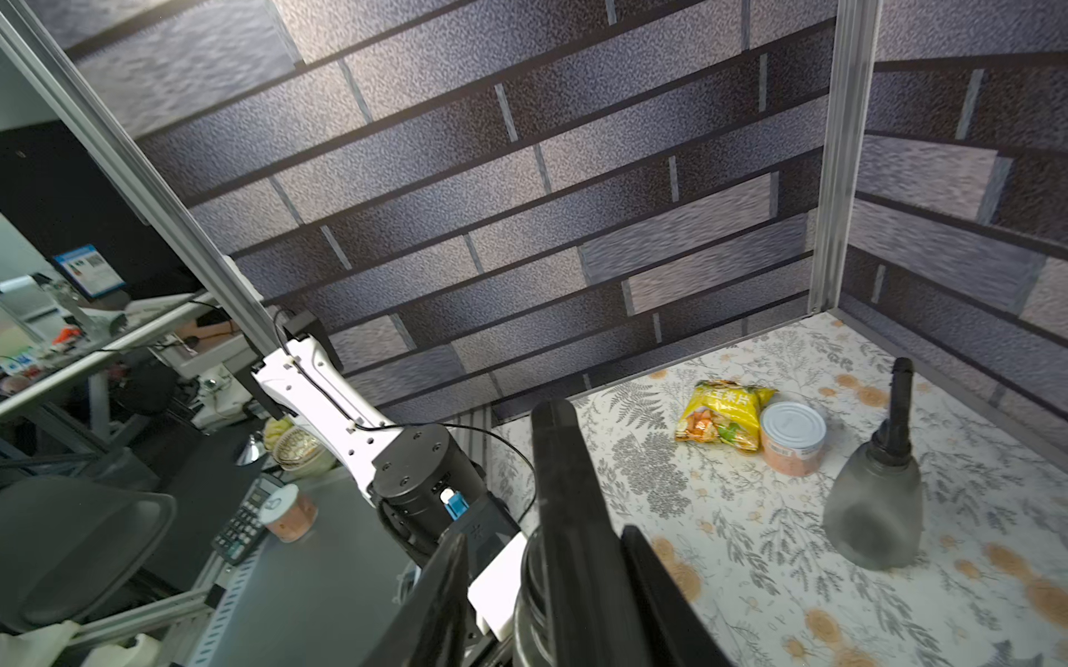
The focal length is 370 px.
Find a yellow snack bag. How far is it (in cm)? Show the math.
Location: (721, 418)
Endpoints: (719, 442), (731, 381)
Apparent span = sqrt((731 - 719)**2 + (442 - 381)**2) = 62 px
Physical span ~ 9.5 cm
Depth = focal length * physical span / apparent span = 370 * 9.5 / 62 = 56.7 cm
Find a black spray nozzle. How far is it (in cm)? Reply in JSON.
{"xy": [891, 450], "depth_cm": 35.1}
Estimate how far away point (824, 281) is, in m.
0.745
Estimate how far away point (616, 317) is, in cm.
74.3
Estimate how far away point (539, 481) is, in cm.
8.7
